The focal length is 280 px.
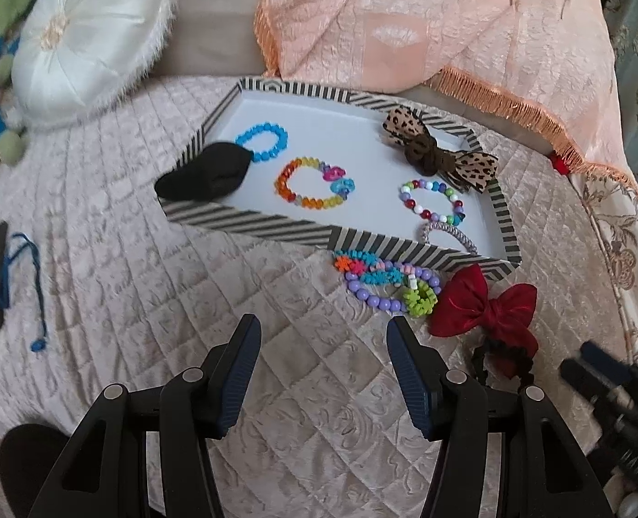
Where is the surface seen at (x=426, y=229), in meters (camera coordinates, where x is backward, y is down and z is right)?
(-0.247, -0.027, 0.099)

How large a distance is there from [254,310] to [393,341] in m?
0.12

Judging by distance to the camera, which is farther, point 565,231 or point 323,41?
point 323,41

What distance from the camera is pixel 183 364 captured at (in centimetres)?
16.9

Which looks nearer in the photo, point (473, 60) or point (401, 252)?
point (401, 252)

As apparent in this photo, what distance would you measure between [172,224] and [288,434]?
0.647 ft

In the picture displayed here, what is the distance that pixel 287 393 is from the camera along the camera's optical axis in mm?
171

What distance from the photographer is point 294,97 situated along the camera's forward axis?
0.33 m

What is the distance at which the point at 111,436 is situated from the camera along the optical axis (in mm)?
47

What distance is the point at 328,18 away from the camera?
307mm

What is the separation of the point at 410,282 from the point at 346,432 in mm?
120

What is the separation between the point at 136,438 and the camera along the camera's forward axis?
0.06 metres

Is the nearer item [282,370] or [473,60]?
[282,370]

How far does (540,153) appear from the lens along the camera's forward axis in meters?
0.46

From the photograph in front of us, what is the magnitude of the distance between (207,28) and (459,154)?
474 mm

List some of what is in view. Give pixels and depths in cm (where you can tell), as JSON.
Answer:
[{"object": "peach fringed throw", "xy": [441, 24]}, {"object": "striped tray", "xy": [252, 226], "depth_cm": 21.8}, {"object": "multicolour bracelet", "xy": [431, 200]}, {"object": "black clip", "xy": [204, 175], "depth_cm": 19.2}, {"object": "blue bead bracelet", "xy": [262, 141]}, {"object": "leopard bow", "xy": [436, 148], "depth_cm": 27.9}]

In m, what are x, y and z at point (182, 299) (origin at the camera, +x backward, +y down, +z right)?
(-0.194, 0.031, -0.103)

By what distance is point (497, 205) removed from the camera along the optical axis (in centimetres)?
26.6
